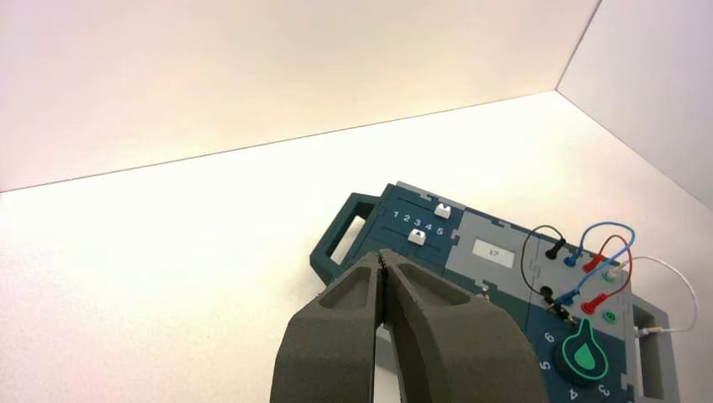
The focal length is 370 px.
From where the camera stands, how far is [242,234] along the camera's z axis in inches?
21.54

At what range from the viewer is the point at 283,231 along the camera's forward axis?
1.827ft

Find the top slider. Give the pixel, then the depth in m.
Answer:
(441, 210), 0.473 m

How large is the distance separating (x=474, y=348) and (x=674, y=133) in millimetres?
854

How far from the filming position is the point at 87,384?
1.310 ft

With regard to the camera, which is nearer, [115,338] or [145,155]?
[115,338]

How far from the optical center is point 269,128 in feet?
2.150

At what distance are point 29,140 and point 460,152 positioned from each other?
0.694 m

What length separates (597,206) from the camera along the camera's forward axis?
2.081 ft

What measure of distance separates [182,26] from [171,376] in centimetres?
44.1

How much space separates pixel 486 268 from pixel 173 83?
0.503m

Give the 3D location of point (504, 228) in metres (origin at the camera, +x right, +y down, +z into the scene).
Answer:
(0.193, 0.032, 0.473)

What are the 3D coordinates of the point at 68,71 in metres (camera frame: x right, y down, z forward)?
(-0.373, -0.173, 0.469)

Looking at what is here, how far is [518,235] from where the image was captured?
46.7 centimetres

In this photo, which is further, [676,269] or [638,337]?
[676,269]

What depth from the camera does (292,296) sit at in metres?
0.487

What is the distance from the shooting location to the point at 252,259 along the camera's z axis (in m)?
0.519

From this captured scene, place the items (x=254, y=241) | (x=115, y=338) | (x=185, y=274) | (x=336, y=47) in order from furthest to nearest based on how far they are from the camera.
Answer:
1. (x=336, y=47)
2. (x=254, y=241)
3. (x=185, y=274)
4. (x=115, y=338)
